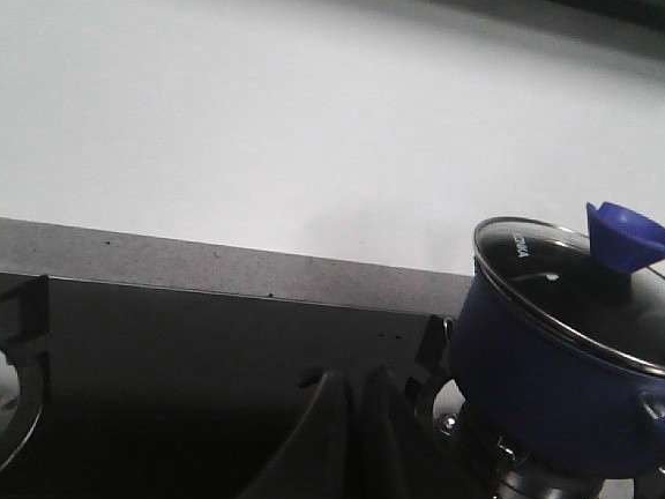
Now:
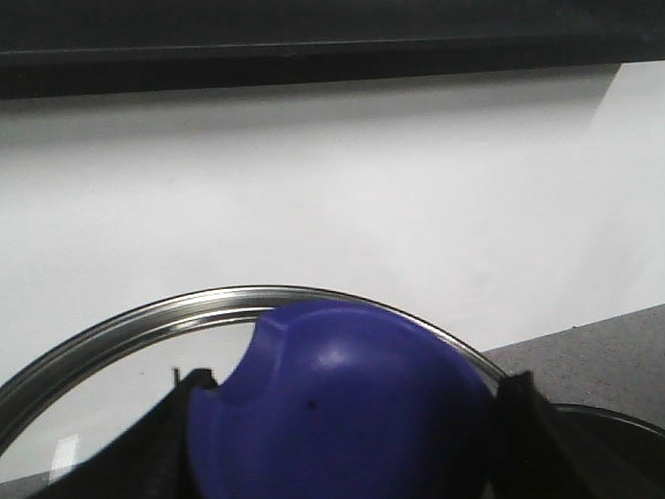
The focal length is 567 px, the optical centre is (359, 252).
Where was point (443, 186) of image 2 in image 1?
[530, 119]
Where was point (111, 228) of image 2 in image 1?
[289, 64]
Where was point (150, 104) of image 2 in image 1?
out of view
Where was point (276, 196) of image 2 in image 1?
[404, 81]
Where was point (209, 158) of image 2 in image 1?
[369, 34]
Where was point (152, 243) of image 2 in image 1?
[311, 86]
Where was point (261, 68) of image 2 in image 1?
out of view
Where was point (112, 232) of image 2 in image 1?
[289, 68]
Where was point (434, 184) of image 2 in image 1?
[523, 115]
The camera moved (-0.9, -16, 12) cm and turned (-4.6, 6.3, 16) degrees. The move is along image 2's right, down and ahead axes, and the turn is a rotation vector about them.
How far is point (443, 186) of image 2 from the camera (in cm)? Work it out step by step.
In image 1: (530, 119)
Lens distortion: small
Without the rotation = (530, 119) rotated by (4.6, -6.3, -16) degrees = (419, 40)
Parallax in y = 40 - 186 = -146 px
Pixels from centre = 40 - 252 = -212 px
Depth = (focal length × move down - pixels from centre × move ahead) / parallax = (567 × (-16) - (-212) × 12) / (-146) = (-9072 - (-2544)) / (-146) = -6528 / (-146) = 44.7 cm
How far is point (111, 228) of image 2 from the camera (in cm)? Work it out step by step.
In image 1: (289, 64)
Lens distortion: small
Without the rotation = (289, 64) rotated by (4.6, -6.3, -16) degrees = (163, 44)
Parallax in y = 44 - 228 = -184 px
Pixels from centre = 44 - 252 = -208 px
Depth = (focal length × move down - pixels from centre × move ahead) / parallax = (567 × (-16) - (-208) × 12) / (-184) = (-9072 - (-2496)) / (-184) = -6576 / (-184) = 35.7 cm
